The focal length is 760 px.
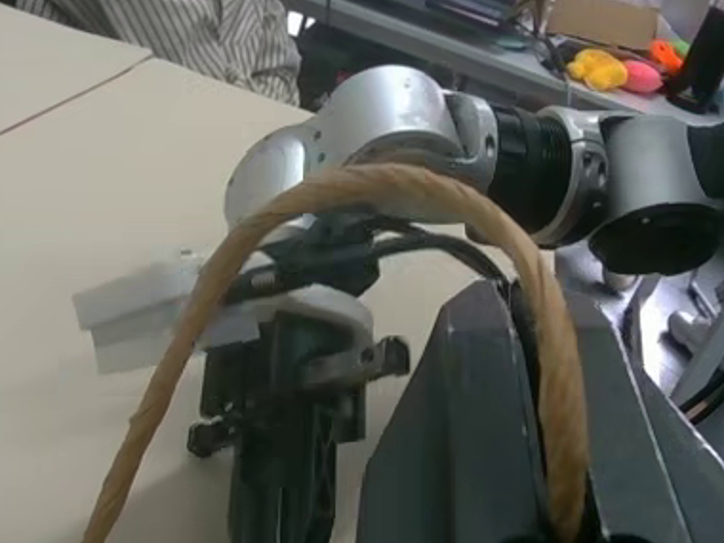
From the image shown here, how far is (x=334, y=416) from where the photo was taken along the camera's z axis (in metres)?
0.284

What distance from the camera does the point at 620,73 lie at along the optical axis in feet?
3.758

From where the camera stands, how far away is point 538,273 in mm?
77

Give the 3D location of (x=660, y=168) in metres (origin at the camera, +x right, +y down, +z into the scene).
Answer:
(0.141, -0.049, 0.347)

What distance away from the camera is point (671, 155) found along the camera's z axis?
350mm

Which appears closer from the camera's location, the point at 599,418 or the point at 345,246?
the point at 599,418

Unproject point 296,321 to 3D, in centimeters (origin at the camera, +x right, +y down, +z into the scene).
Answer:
(-2.4, 1.8, 27.4)

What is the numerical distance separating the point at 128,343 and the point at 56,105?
398 millimetres

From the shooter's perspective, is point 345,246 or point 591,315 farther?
point 345,246

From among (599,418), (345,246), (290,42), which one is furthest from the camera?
(290,42)

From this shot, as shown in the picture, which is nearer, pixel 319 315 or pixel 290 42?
pixel 319 315

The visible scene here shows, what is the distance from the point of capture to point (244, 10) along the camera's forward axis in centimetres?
115.4

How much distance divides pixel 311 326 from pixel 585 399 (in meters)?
0.212

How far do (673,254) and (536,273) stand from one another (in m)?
0.322

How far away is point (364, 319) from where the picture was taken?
286 millimetres

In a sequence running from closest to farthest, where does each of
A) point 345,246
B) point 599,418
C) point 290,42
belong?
point 599,418 → point 345,246 → point 290,42

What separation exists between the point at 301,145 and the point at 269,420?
12.4 cm

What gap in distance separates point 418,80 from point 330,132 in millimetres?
46

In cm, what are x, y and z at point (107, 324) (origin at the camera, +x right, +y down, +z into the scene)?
(-9.1, 1.9, 27.8)

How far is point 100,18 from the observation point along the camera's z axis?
3.594ft

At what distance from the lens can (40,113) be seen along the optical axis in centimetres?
58.9

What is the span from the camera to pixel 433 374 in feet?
0.235
